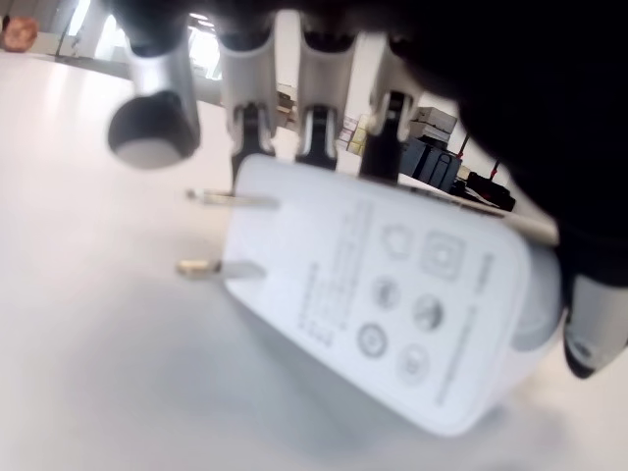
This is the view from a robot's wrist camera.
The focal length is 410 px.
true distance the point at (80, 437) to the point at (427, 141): 4.71 m.
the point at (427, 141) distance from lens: 4.42 m.
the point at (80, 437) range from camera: 0.05 m.
